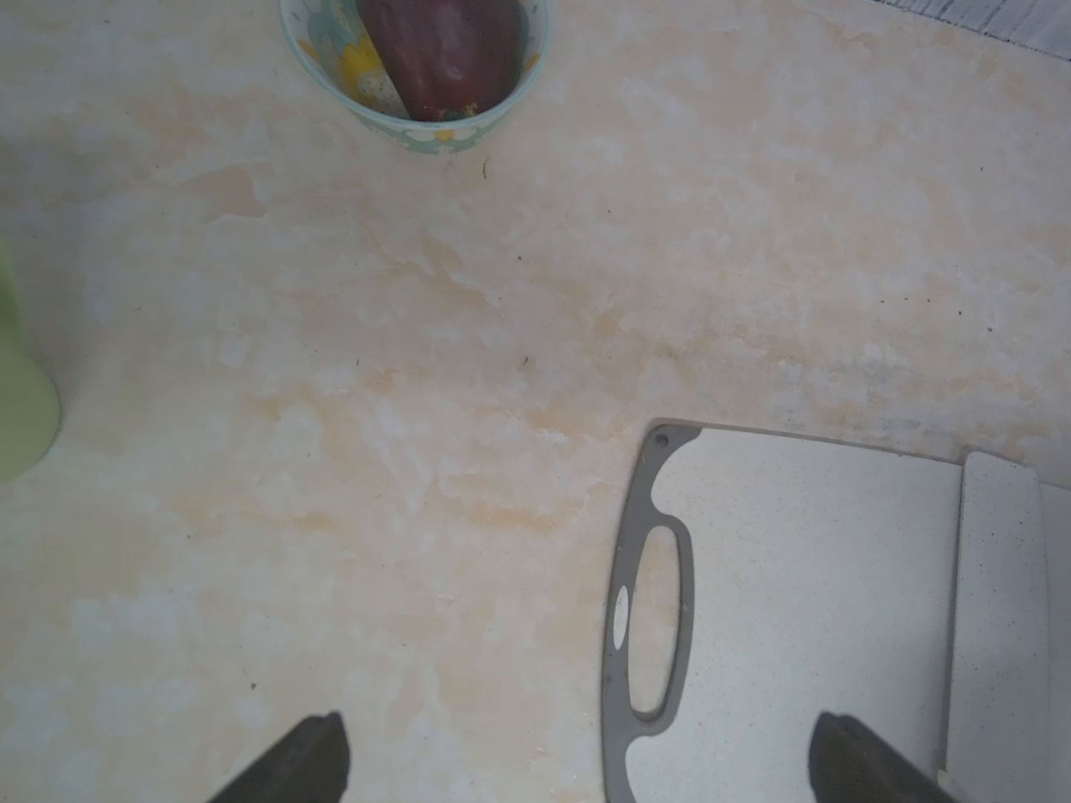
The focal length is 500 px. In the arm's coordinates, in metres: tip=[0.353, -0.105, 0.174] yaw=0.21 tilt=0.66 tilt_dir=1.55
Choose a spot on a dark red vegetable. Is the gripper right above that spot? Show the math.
Dark red vegetable: at (439, 21)
Going straight down, the gripper lands at: (503, 603)
Error right in the image ≈ -0.036 m
Error up in the image ≈ 0.231 m
Image right, in the arm's axes = (cos(yaw), sin(yaw)) = (cos(0.21), sin(0.21)) = (0.978, 0.208)
Image up, in the arm's axes = (-sin(yaw), cos(yaw)) = (-0.208, 0.978)
Move = error right × image right + error up × image up = -0.036 × (0.978, 0.208) + 0.231 × (-0.208, 0.978) = (-0.083, 0.218) m
Target = tip + move = (0.353, -0.105) + (-0.083, 0.218) = (0.270, 0.113) m
Length of the move = √((-0.083)² + 0.218²) = 0.233 m
Lined up (within 0.02 m)? 0.233 ≥ 0.02, so no
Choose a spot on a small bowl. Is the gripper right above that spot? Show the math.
Small bowl: at (325, 33)
Going straight down, the gripper lands at: (503, 603)
Error right in the image ≈ -0.092 m
Error up in the image ≈ 0.254 m
Image right, in the arm's axes = (cos(yaw), sin(yaw)) = (cos(0.21), sin(0.21)) = (0.978, 0.208)
Image up, in the arm's axes = (-sin(yaw), cos(yaw)) = (-0.208, 0.978)
Move = error right × image right + error up × image up = -0.092 × (0.978, 0.208) + 0.254 × (-0.208, 0.978) = (-0.143, 0.229) m
Target = tip + move = (0.353, -0.105) + (-0.143, 0.229) = (0.210, 0.124) m
Length of the move = √((-0.143)² + 0.229²) = 0.270 m
Lined up (within 0.02 m)? 0.270 ≥ 0.02, so no
